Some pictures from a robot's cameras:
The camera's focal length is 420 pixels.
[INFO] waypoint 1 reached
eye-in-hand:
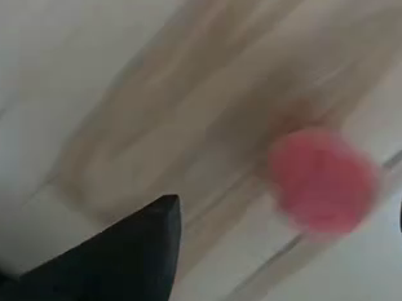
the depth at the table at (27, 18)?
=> about 10.9 centimetres
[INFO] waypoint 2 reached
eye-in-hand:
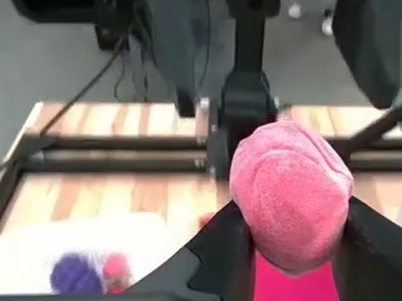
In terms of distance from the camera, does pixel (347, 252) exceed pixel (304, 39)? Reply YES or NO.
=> NO
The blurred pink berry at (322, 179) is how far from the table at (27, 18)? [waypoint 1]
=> about 8.7 centimetres
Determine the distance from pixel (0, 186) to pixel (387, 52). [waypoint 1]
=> about 11.8 centimetres
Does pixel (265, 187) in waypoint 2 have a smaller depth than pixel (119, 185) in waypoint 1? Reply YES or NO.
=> YES
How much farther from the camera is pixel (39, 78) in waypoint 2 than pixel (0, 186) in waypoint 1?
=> 238.6 centimetres
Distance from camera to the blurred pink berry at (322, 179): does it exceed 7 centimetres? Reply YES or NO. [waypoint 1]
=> YES
